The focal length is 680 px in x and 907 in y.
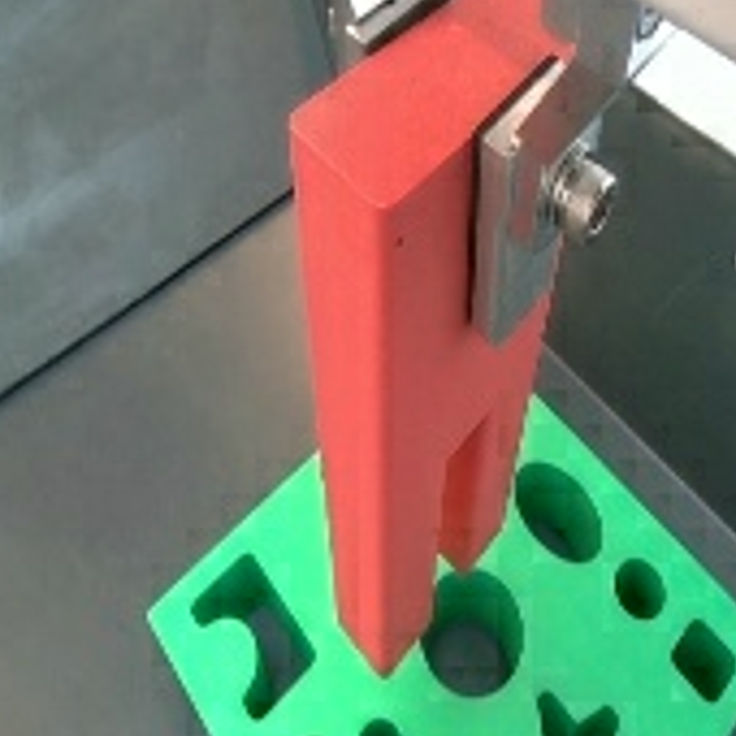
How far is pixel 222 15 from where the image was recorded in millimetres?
554

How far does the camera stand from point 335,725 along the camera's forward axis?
32.0 centimetres

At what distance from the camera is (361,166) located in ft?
0.364

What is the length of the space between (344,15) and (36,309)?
0.437 m

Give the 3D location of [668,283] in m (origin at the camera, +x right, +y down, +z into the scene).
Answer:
(0.185, -0.039, 0.402)

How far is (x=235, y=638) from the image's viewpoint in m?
0.344

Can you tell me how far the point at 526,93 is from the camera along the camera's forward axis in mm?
117

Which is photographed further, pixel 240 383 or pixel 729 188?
pixel 240 383

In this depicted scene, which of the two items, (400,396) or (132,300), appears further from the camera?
(132,300)

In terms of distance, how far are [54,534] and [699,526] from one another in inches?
16.04

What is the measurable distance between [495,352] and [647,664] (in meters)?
0.227

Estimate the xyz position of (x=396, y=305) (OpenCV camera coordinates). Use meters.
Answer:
(0.005, -0.008, 0.122)

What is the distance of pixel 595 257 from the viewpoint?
43.7 cm

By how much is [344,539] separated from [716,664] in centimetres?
25.8

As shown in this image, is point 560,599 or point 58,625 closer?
point 560,599

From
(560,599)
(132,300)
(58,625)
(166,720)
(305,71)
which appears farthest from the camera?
(305,71)

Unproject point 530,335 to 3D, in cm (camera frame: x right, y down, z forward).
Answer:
(4.1, -0.6, 16.9)

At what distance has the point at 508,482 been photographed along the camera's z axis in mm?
219

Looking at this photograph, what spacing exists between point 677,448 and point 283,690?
0.891 feet

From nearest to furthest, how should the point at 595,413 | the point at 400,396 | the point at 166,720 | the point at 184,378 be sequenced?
the point at 400,396, the point at 166,720, the point at 595,413, the point at 184,378

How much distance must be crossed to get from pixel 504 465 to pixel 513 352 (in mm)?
47

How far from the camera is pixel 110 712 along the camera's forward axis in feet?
1.245

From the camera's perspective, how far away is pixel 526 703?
1.046 ft
